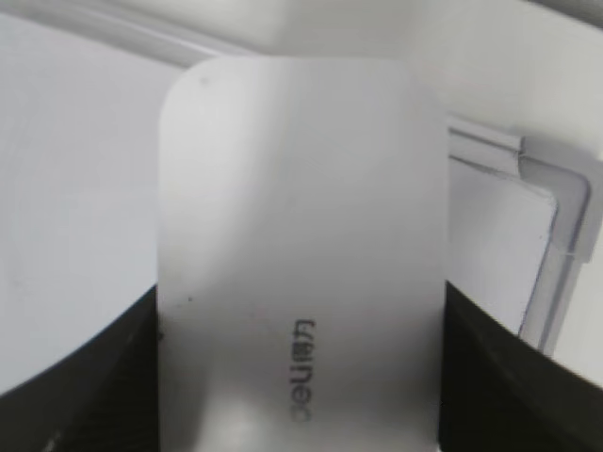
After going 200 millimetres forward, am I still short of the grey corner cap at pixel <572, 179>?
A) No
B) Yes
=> A
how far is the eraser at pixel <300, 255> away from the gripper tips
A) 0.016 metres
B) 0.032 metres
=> B
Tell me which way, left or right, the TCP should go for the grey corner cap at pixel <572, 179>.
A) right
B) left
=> A
